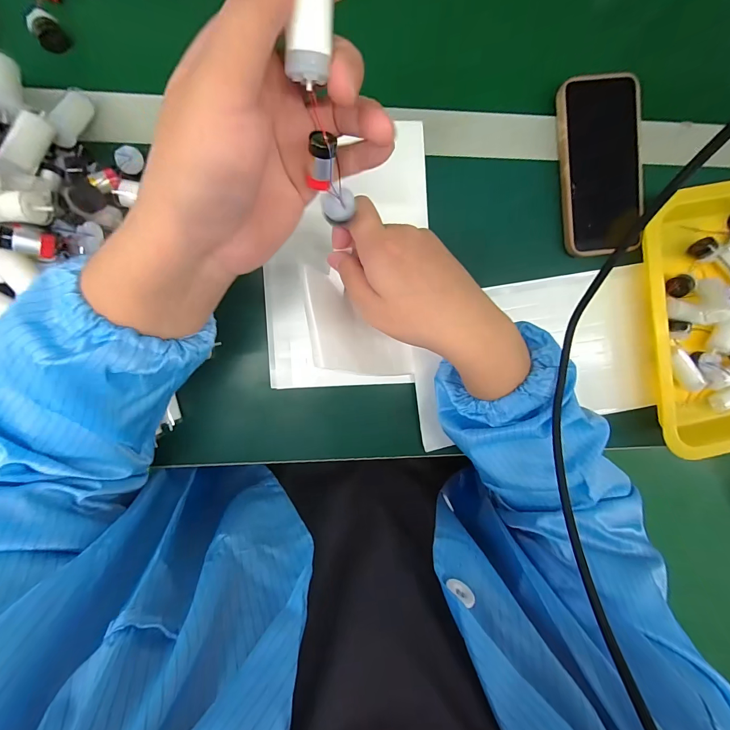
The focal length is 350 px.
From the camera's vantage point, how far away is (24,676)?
14.7 centimetres

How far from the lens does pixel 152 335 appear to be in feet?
0.653

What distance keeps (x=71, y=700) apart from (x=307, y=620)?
10.1 centimetres

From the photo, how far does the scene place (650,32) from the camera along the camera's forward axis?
2.384 ft

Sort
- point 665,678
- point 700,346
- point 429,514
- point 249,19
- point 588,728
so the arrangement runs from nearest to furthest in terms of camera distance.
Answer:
point 249,19
point 588,728
point 665,678
point 429,514
point 700,346

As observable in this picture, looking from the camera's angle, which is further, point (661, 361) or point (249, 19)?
point (661, 361)

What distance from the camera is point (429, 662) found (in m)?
0.181

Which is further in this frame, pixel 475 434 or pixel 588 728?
pixel 475 434

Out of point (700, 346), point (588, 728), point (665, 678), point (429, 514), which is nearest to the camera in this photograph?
point (588, 728)

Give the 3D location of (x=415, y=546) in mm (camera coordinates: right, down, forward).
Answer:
(39, 140, 270)

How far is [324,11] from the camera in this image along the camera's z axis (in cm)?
14.7

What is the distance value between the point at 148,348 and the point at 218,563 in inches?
5.50

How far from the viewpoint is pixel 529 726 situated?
0.517 ft

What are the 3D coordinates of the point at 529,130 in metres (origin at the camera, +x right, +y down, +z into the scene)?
(0.162, -0.229, 0.339)

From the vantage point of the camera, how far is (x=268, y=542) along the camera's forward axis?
25.2cm

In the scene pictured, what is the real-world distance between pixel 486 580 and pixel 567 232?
12.60 inches

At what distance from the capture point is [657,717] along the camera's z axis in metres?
0.177

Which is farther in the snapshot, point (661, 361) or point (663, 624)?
point (661, 361)

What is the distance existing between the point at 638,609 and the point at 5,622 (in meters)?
0.351

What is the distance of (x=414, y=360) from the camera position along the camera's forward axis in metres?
0.331

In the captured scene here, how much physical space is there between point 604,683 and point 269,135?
32.5 cm

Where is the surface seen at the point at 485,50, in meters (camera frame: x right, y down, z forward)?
(0.138, -0.359, 0.397)

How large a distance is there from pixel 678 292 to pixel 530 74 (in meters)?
0.305
